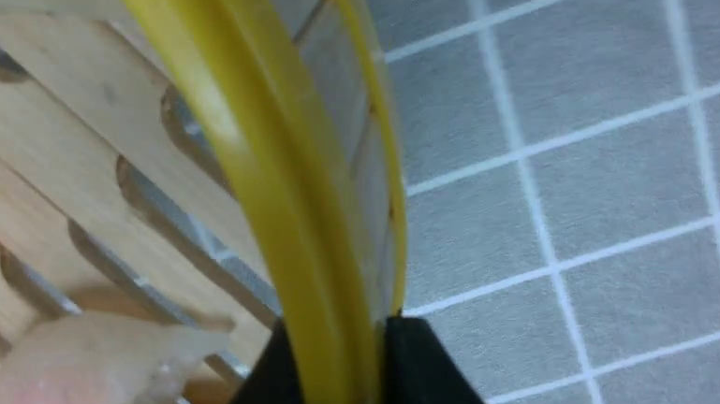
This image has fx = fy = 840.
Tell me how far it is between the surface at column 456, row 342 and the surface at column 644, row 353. About 2.2 in
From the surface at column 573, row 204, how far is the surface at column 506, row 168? About 0.9 in
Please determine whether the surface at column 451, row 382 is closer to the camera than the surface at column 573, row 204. Yep
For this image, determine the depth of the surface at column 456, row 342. About 10.4 in
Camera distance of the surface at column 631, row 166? About 9.4 in
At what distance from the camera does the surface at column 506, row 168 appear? About 9.4 in
